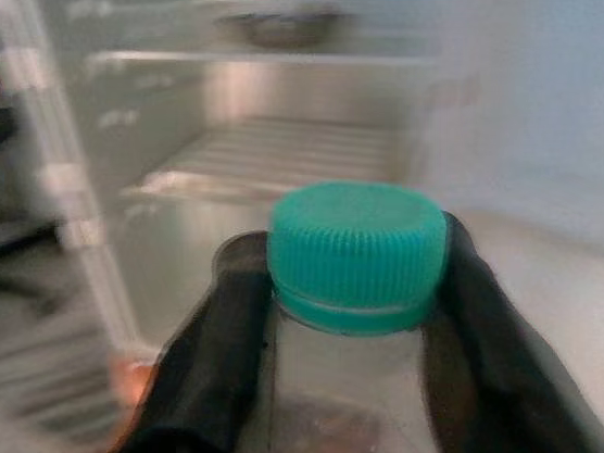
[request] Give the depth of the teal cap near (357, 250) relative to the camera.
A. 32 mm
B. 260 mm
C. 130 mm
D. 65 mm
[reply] D
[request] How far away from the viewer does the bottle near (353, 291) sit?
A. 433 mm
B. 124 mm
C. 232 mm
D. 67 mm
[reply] D
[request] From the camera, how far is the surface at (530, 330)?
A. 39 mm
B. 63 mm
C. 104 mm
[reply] B
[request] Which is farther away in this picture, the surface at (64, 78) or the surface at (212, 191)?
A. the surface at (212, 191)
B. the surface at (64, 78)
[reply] A
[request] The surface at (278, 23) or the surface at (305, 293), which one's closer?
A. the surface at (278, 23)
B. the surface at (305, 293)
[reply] B
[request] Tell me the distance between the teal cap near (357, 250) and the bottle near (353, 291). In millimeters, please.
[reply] 7 mm
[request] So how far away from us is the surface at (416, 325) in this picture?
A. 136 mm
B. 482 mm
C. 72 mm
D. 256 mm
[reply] C
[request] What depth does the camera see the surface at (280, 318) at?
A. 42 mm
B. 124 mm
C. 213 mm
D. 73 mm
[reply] D
